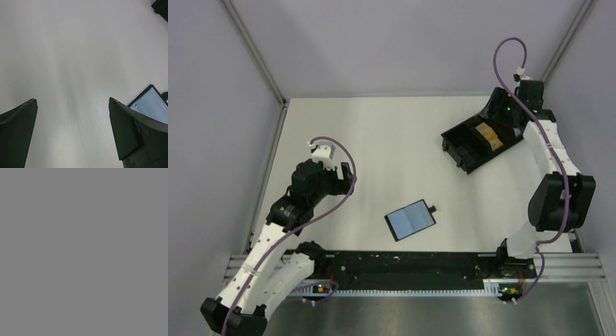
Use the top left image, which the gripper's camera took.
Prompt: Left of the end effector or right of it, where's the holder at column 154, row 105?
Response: Right

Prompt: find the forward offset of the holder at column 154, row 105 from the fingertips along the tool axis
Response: Around 4.3 inches

